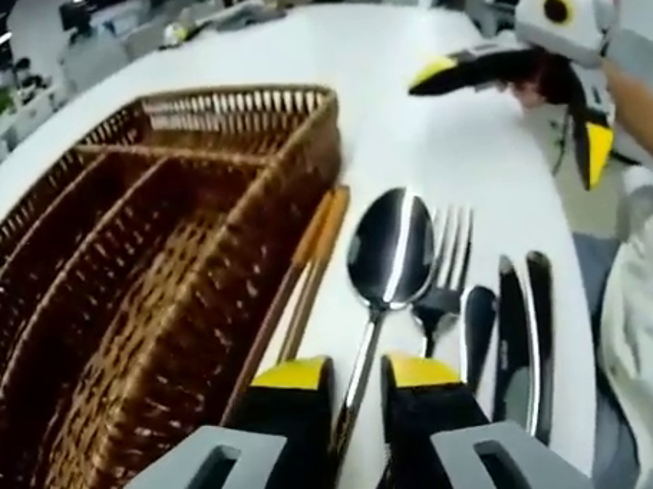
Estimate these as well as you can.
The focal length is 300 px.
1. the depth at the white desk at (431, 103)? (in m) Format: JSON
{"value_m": 0.29}
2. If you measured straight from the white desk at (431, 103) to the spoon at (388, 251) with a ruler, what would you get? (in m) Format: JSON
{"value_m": 0.22}
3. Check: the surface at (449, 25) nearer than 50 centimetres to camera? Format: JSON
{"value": false}
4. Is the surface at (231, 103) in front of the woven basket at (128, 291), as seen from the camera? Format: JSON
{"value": false}
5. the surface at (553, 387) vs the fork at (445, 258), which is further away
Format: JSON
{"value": "fork at (445, 258)"}
